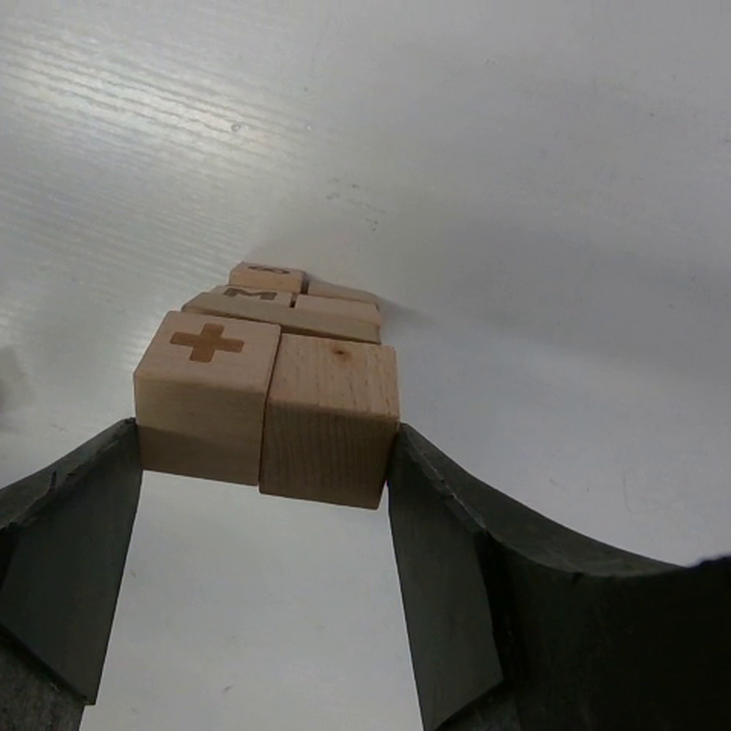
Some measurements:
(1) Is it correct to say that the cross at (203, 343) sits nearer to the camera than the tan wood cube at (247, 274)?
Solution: yes
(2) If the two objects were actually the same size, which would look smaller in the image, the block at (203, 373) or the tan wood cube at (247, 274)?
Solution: the tan wood cube
